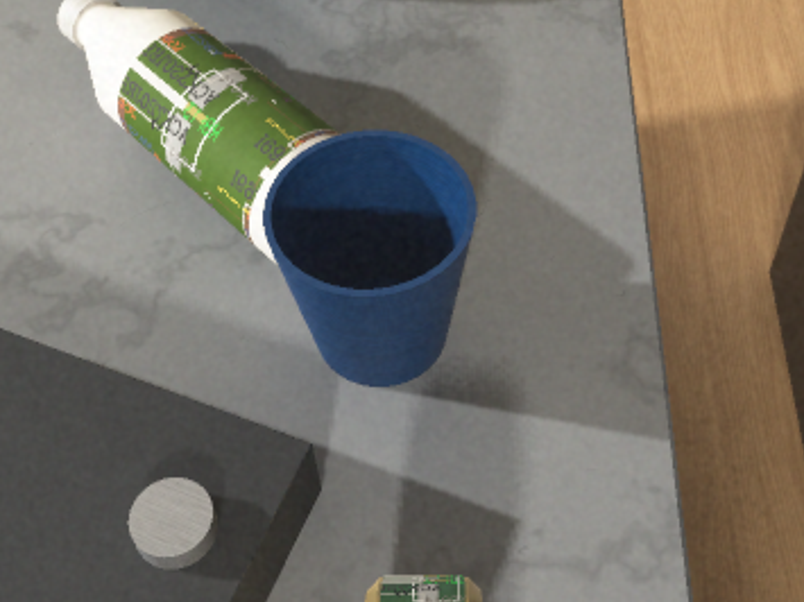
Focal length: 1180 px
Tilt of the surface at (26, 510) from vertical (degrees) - 90 degrees
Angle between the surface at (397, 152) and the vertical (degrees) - 9 degrees
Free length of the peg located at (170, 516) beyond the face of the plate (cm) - 1 centimeter
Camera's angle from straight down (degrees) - 35 degrees
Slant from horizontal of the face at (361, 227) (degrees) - 81 degrees
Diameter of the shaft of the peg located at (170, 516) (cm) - 3 centimeters
